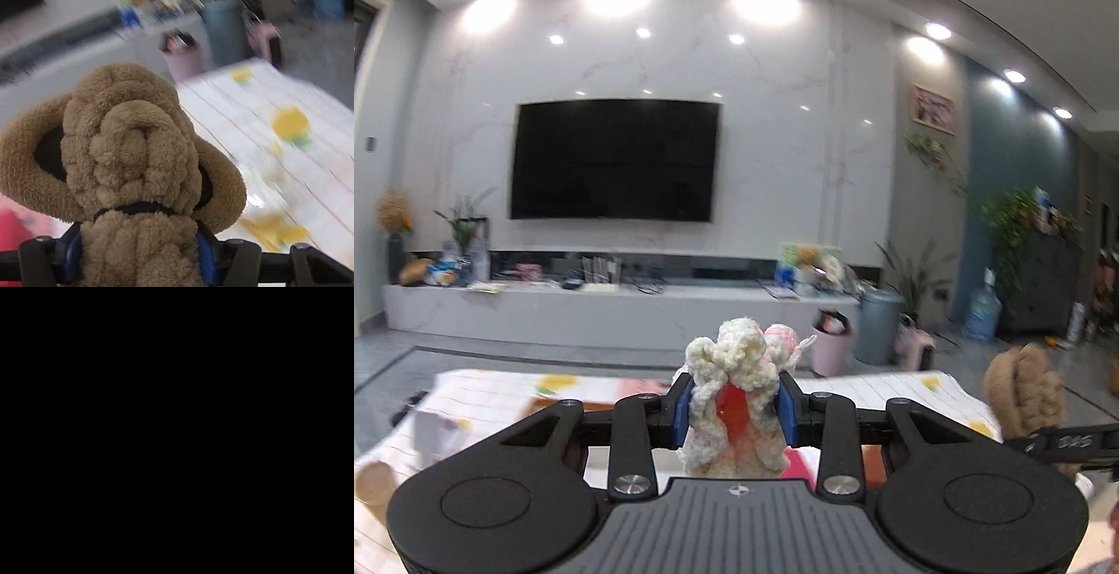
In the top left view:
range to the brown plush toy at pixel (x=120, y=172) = 10.7 cm
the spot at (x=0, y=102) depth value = 160.2 cm
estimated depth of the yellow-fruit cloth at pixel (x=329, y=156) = 43.2 cm
